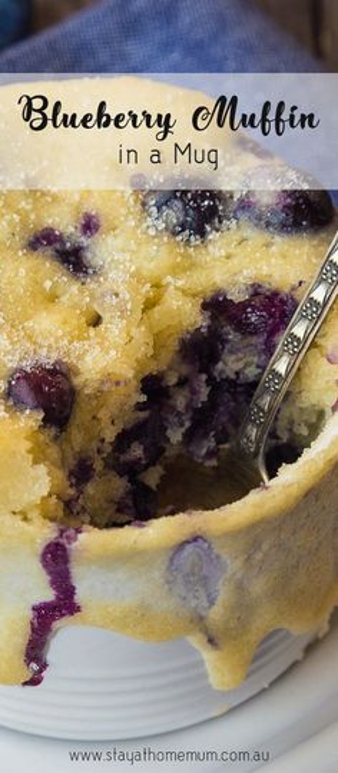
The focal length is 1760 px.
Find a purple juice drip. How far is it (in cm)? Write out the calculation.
Pixel: (55, 604)
Opposite edges: (32, 686), (69, 528)
Apparent size = sqrt((69 - 32)^2 + (686 - 528)^2) = 162 px
Physical size: about 2.1 cm
Depth = focal length * physical size / apparent size = 1760 * 2.1 / 162 = 22.8 cm
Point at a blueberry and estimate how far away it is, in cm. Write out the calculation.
Pixel: (285, 209)
Opposite edges: (235, 208), (332, 211)
Apparent size = sqrt((332 - 235)^2 + (211 - 208)^2) = 97 px
Physical size: about 1.5 cm
Depth = focal length * physical size / apparent size = 1760 * 1.5 / 97 = 27.2 cm
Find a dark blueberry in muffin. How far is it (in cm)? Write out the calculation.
Pixel: (254, 312)
Opposite edges: (202, 308), (291, 317)
Apparent size = sqrt((291 - 202)^2 + (317 - 308)^2) = 89 px
Physical size: about 1.3 cm
Depth = focal length * physical size / apparent size = 1760 * 1.3 / 89 = 25.7 cm
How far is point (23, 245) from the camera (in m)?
0.27
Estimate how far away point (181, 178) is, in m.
0.28
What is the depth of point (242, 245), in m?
0.27
